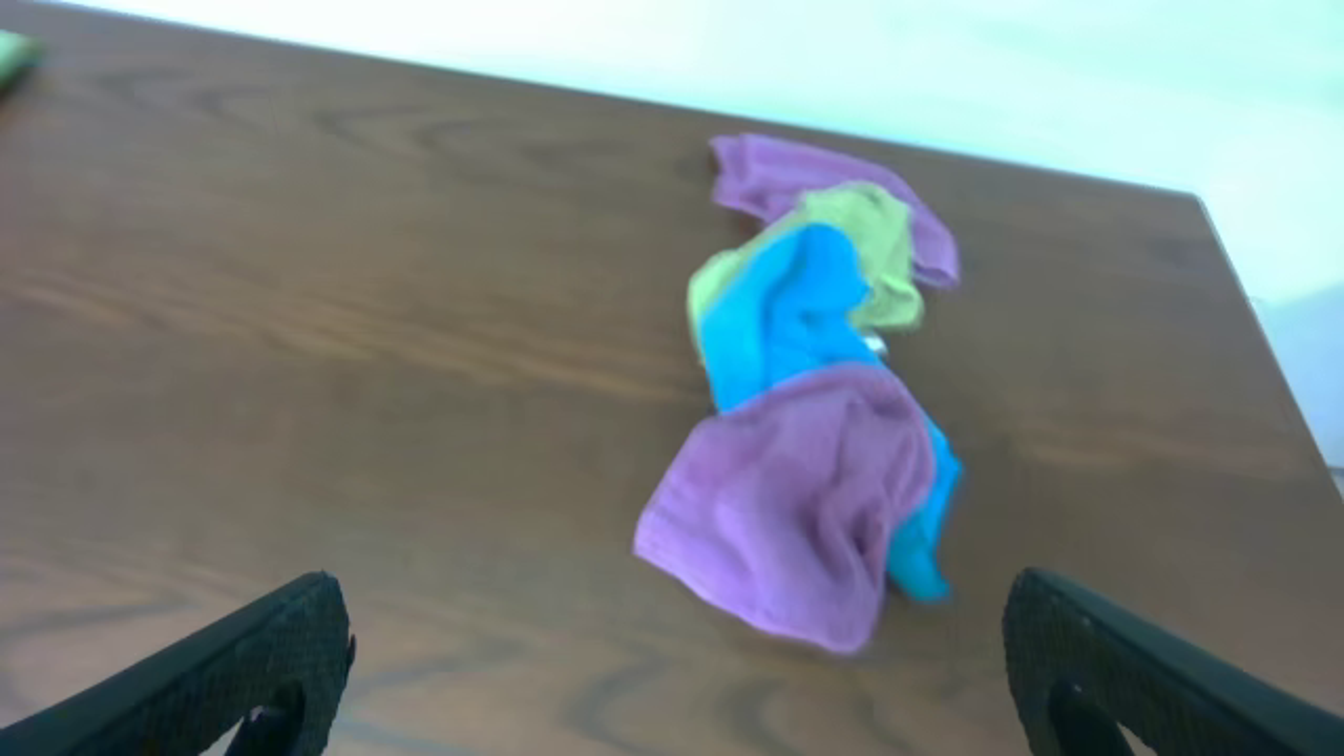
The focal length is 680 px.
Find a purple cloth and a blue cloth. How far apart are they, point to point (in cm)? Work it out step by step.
Purple cloth: pixel (794, 484), depth ~ 42.4 cm
Blue cloth: pixel (778, 332), depth ~ 49.2 cm
Gap across the image ~ 9.8 cm
Depth gap = 49.2 - 42.4 = 6.8 cm
Total distance = sqrt(gap across the image**2 + depth gap**2) = sqrt(9.8**2 + 6.8**2) = 11.9 cm
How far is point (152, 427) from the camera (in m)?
0.449
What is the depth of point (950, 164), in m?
0.686
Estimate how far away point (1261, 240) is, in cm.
74.8
